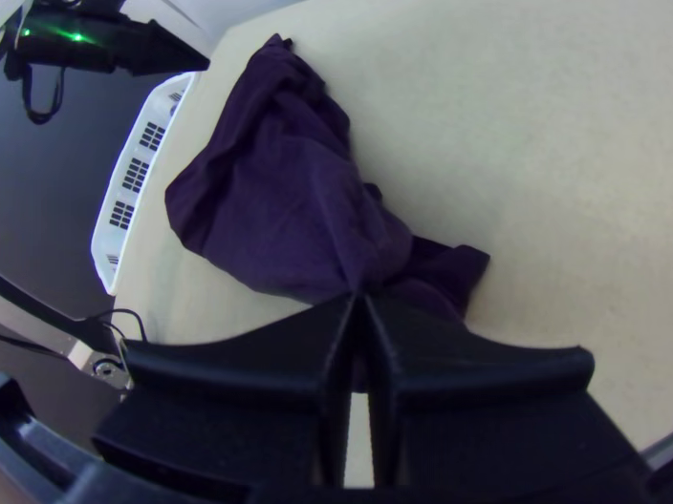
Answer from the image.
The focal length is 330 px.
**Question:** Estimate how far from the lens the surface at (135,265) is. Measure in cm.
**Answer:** Depth: 57.2 cm.

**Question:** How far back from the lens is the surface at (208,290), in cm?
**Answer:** The surface at (208,290) sits about 40.2 cm away.

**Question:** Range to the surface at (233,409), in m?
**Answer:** Around 0.041 m.

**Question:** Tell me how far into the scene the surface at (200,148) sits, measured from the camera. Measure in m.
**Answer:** 0.506 m.

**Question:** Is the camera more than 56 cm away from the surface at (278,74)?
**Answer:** no

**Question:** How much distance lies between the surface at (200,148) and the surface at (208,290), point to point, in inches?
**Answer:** About 10.0 in apart.

